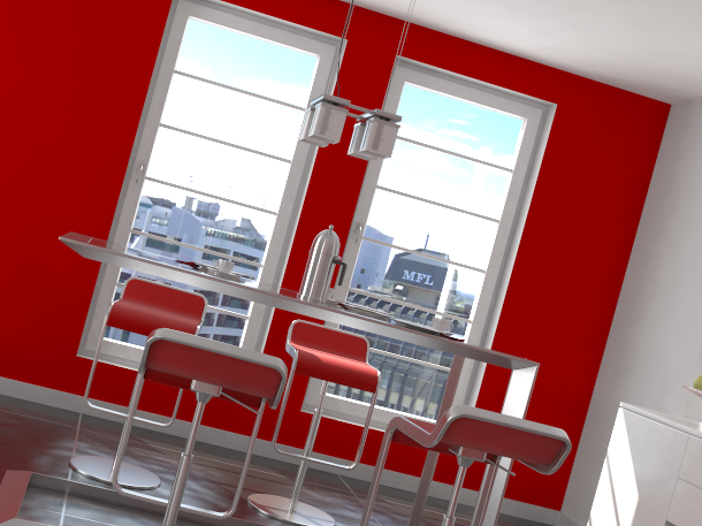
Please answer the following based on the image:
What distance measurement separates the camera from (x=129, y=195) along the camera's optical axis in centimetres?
565

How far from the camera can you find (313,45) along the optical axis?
19.2 feet

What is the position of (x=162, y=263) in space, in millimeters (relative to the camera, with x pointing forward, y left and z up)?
(3385, 630, 0)

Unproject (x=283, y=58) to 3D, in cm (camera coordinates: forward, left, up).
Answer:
(582, 39, 117)

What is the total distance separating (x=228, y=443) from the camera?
5713 millimetres

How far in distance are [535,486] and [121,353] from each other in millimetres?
2564

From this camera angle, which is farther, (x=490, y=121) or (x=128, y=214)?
(x=490, y=121)

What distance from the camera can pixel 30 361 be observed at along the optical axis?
17.9 feet

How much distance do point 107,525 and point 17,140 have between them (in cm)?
251

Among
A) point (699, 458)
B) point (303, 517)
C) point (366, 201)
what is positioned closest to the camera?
point (699, 458)

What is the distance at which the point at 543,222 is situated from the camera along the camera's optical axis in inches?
240

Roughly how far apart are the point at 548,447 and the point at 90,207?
328cm

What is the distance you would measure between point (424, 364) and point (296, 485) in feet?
5.36

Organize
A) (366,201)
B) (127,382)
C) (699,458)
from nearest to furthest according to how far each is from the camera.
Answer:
1. (699,458)
2. (127,382)
3. (366,201)

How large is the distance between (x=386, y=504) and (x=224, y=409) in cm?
104

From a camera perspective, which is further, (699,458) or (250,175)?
(250,175)

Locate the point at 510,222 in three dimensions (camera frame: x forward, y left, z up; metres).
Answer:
(6.16, -0.94, 0.24)

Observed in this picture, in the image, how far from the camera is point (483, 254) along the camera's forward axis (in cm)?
615

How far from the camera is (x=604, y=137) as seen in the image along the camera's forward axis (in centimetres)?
615

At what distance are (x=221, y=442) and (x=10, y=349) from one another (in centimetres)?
127

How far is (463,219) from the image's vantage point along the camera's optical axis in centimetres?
611

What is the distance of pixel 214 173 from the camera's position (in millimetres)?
5762
